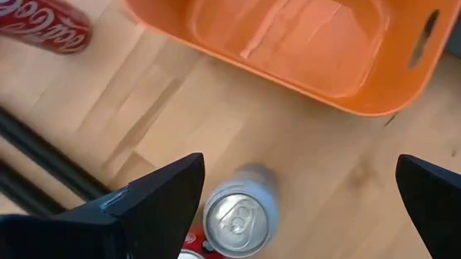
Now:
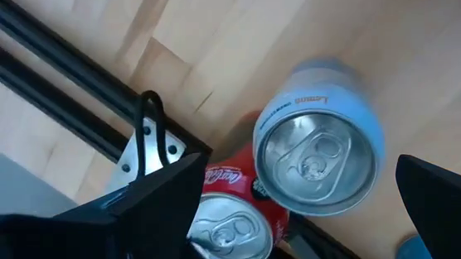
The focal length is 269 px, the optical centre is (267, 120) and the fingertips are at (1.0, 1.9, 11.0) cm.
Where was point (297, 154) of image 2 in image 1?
[228, 217]
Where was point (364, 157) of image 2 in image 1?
[264, 219]
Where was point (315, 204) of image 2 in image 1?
[237, 251]
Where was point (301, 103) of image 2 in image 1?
[231, 188]
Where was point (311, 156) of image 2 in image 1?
[236, 218]
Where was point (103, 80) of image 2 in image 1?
[89, 182]
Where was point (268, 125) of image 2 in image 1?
[212, 201]
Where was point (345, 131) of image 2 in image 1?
[253, 203]
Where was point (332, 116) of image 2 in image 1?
[246, 195]
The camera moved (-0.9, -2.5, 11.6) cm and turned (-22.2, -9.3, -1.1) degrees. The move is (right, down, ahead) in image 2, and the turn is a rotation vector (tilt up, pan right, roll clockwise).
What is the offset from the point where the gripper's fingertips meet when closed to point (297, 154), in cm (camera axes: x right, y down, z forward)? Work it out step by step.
Same point in image 1: (228, 217)
Lens distortion: small
With the camera's turn undone = (228, 217) rotated by (22.2, 9.3, 1.1) degrees = (273, 108)
Disparity in y = 108 - 154 = -46 px
Pixels from centre = 108 - 120 = -12 px
Depth = (focal length * move down - pixels from centre * move ahead) / disparity = (269 * (-2.5) - (-12) * 11.6) / (-46) = (-672.5 - (-139.2)) / (-46) = -533.3 / (-46) = 11.6 cm
Right of the camera = (x - centre x) * depth / focal length = (297 - 267) * 11.6 / 269 = 1.3 cm
Down from the camera = (y - centre y) * depth / focal length = (154 - 120) * 11.6 / 269 = 1.5 cm
From the fingertips = (right, down, depth) - fingertips = (1.3, 1.5, 11.6) - (1.0, 1.9, 11.0) = (0.3, -0.4, 0.6) cm
Between the fingers? maybe
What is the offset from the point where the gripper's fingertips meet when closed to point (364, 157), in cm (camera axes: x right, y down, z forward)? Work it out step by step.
Same point in image 1: (264, 219)
Lens distortion: small
With the camera's turn undone = (264, 219) rotated by (22.2, 9.3, 1.1) degrees = (307, 111)
Disparity in x = 307 - 364 = -57 px
Pixels from centre = 307 - 267 = 40 px
Depth = (focal length * move right - pixels from centre * move ahead) / disparity = (269 * (-0.9) - 40 * 11.6) / (-57) = (-242.1 - 464) / (-57) = -706.1 / (-57) = 12.4 cm
Right of the camera = (x - centre x) * depth / focal length = (364 - 267) * 12.4 / 269 = 4.5 cm
Down from the camera = (y - centre y) * depth / focal length = (157 - 120) * 12.4 / 269 = 1.7 cm
From the fingertips = (right, down, depth) - fingertips = (4.5, 1.7, 12.4) - (1.0, 1.9, 11.0) = (3.5, -0.2, 1.4) cm
Between the fingers? maybe
